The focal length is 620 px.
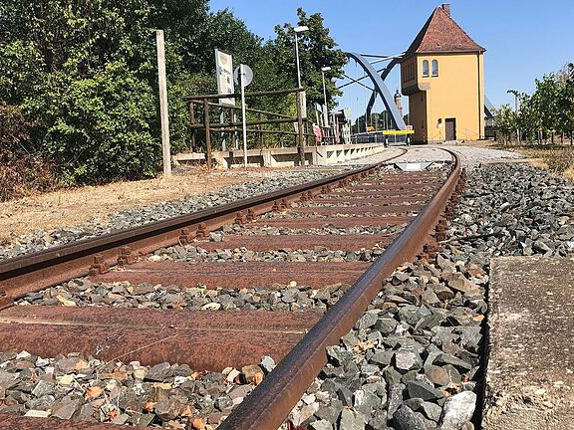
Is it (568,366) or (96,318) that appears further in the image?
(96,318)

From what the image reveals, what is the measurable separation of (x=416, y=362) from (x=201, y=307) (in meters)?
1.37

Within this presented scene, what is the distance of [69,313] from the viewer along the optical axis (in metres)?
3.16

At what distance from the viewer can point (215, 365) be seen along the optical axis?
2.40 metres

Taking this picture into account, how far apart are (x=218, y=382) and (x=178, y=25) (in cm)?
2581

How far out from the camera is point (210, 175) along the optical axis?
48.0 ft

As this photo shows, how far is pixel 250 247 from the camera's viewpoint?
16.3 ft

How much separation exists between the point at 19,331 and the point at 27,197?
8358mm

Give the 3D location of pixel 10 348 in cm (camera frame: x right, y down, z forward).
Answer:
(-120, 58, 273)

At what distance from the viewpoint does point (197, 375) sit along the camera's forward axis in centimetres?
238

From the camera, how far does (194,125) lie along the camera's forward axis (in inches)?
729

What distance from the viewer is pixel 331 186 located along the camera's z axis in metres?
9.71

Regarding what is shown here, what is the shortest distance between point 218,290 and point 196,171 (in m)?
12.4

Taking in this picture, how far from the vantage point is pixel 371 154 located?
34.3 meters

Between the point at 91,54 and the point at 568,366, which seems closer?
the point at 568,366

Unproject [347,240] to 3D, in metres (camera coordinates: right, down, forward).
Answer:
(0.48, 0.20, 4.90)

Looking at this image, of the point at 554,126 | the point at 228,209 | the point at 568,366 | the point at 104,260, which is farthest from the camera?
the point at 554,126

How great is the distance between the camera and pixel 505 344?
2.23m

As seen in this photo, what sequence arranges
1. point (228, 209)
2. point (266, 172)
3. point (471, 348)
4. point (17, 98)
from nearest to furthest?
point (471, 348)
point (228, 209)
point (17, 98)
point (266, 172)

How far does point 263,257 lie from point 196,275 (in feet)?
2.70

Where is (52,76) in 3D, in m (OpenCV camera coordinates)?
(-4.59, -2.72, 12.31)

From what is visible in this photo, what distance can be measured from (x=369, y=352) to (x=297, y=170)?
1339 cm

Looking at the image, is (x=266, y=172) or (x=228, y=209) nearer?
(x=228, y=209)
